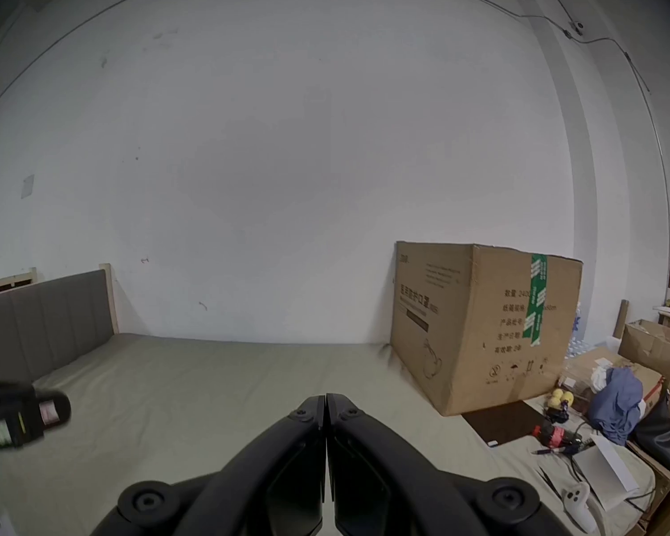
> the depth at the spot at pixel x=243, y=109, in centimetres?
Roughly 103.2 centimetres
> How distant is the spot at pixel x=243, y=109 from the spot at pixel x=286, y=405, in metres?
Roughly 1.273 metres
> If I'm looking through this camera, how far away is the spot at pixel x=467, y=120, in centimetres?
Roughly 112.5 centimetres
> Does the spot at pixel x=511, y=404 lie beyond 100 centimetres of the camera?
No
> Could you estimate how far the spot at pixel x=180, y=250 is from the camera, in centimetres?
Roughly 107.6 centimetres
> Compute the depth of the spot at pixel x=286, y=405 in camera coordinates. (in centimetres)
Roughly 65.9 centimetres
